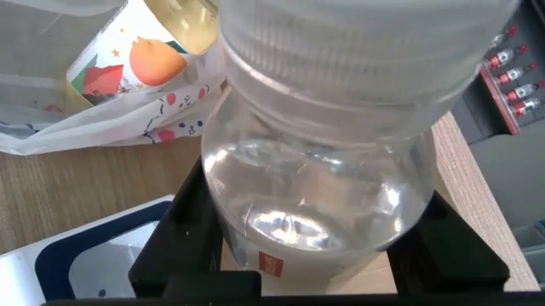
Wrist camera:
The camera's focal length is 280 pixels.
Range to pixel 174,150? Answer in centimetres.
32.0 centimetres
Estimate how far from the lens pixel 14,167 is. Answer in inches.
7.7 inches
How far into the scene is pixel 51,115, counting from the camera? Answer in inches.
8.6 inches
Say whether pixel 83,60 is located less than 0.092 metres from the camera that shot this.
no
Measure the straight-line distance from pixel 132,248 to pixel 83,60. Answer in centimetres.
15.6 centimetres
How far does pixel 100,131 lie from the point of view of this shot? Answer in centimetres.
18.5 centimetres
